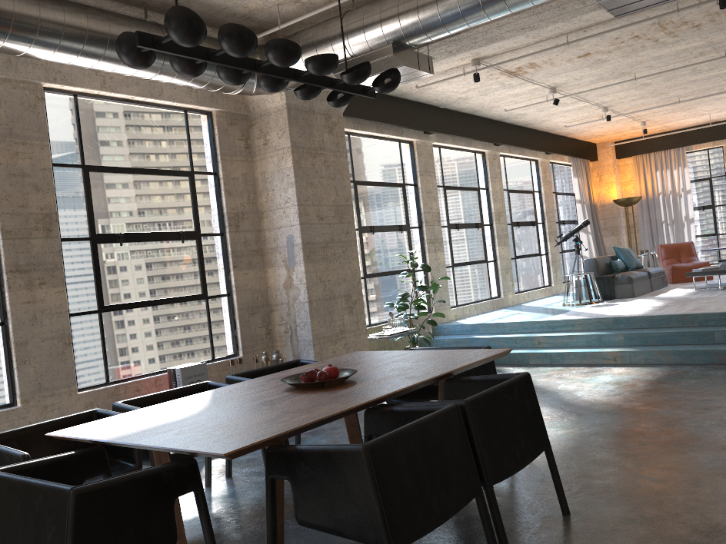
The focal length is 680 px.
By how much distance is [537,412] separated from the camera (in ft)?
11.5

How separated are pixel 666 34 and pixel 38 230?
270 inches

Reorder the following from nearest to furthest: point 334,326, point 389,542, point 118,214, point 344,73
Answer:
point 389,542 → point 344,73 → point 118,214 → point 334,326

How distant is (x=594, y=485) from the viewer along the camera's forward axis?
3.87 meters

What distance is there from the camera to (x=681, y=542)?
9.92 ft

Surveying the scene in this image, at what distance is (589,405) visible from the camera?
580 cm

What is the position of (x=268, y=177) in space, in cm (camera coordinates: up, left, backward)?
(100, 99, -722)

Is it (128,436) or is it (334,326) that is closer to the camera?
(128,436)

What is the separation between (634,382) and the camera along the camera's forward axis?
6523 millimetres

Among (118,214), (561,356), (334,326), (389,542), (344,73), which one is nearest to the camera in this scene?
(389,542)

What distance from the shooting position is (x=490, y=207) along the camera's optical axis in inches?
461

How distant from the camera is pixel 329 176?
24.4ft

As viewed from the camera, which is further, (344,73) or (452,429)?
(344,73)

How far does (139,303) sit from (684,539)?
4.76 meters

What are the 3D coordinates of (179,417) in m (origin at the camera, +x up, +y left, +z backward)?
(-0.70, 0.88, -3.31)

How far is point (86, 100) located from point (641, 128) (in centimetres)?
1174

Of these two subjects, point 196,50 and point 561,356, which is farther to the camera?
point 561,356

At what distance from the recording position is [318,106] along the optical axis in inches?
290

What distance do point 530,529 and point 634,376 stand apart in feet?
12.8

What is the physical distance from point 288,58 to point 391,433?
203 cm

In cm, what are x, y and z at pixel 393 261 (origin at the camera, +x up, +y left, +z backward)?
(14, -42, -936)

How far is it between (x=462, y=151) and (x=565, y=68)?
2.70 metres

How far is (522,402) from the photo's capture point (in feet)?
11.2
